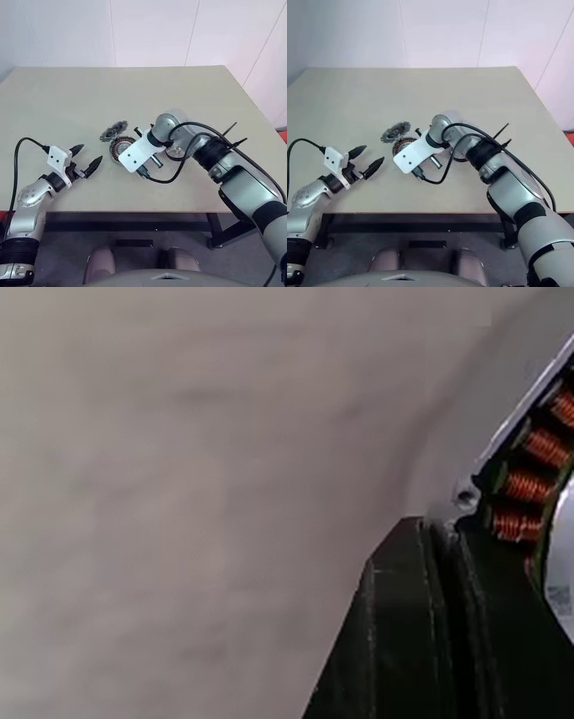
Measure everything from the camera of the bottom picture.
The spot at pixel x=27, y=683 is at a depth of 5.5 inches.
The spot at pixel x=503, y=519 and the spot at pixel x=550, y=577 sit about 0.4 inches from each other.
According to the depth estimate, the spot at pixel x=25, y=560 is 5.2 inches from the camera.
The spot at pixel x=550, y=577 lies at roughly 3.9 inches from the camera.
